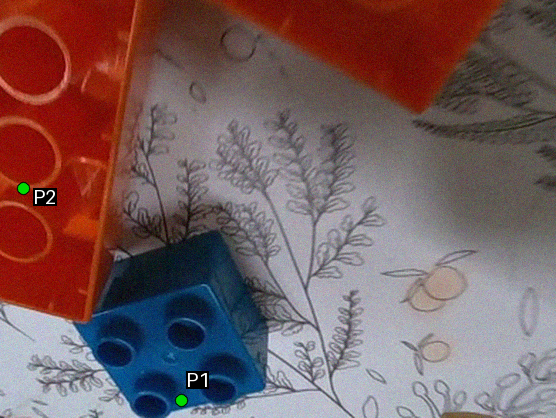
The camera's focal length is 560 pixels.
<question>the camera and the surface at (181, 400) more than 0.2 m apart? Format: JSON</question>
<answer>{"answer": false}</answer>
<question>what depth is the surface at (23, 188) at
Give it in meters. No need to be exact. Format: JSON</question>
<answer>{"answer_m": 0.09}</answer>
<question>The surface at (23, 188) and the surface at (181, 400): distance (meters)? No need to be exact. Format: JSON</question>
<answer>{"answer_m": 0.06}</answer>
